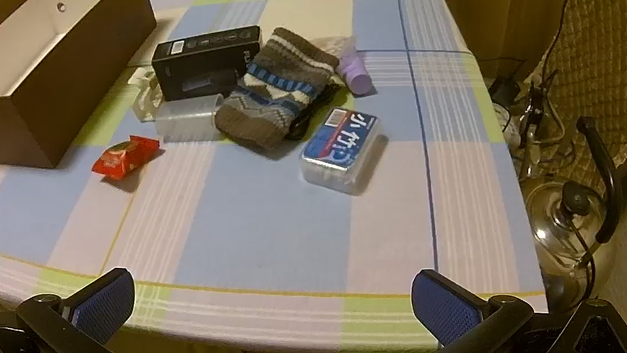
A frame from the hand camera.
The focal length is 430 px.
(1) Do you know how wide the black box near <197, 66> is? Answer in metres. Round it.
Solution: 0.07
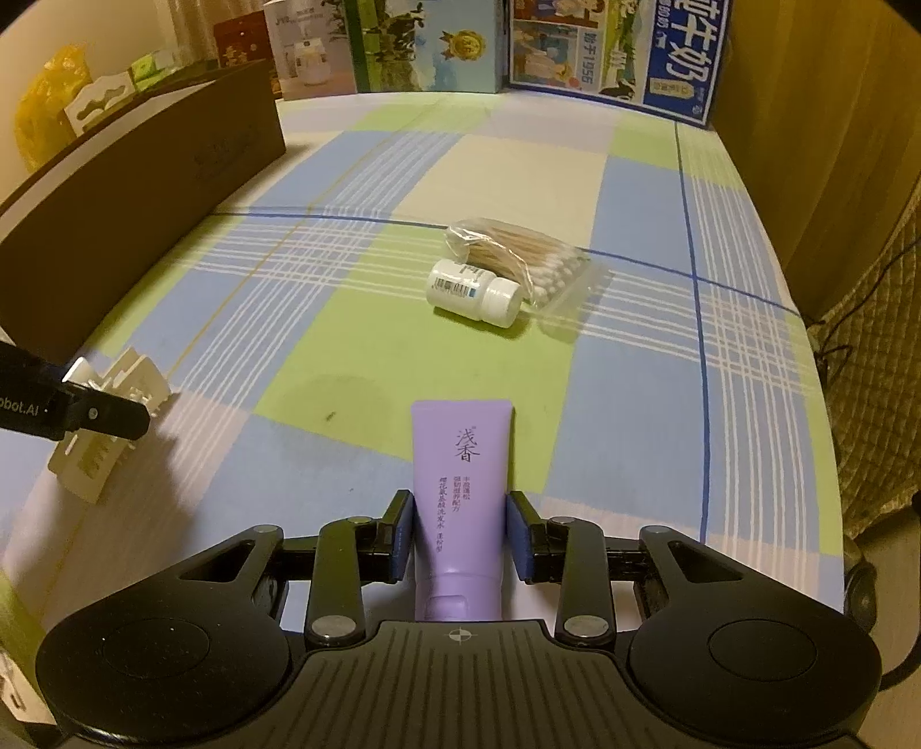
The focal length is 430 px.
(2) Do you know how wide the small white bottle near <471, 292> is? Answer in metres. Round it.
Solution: 0.03
